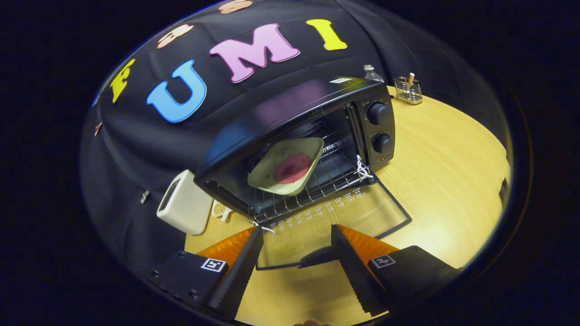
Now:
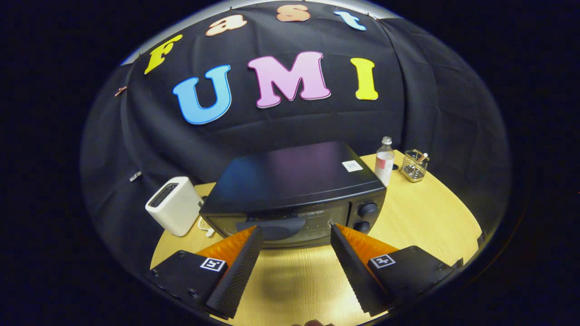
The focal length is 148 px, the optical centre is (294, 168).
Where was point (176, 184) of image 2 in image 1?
[178, 181]
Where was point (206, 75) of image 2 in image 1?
[173, 75]
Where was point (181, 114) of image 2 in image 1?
[162, 118]
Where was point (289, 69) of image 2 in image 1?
[250, 43]
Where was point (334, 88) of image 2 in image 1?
[301, 47]
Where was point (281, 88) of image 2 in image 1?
[249, 60]
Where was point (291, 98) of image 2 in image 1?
[263, 65]
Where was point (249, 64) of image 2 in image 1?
[211, 52]
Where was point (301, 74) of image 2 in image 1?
[264, 43]
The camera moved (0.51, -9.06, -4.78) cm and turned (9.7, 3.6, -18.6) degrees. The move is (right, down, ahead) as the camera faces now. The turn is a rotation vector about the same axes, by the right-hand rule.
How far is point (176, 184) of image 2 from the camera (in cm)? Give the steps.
In image 1: (178, 181)
Lens distortion: too large to triangulate
Depth by eye ≈ 41.2 cm
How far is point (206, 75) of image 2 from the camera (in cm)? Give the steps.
In image 1: (173, 75)
Lens distortion: too large to triangulate
Depth by eye ≈ 49.9 cm
